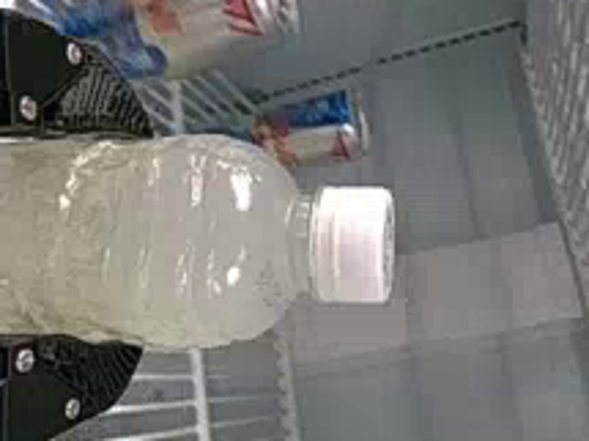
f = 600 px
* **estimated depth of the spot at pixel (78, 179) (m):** 0.150
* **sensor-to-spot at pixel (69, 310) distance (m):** 0.150
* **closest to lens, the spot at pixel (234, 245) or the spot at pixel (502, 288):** spot at pixel (234, 245)
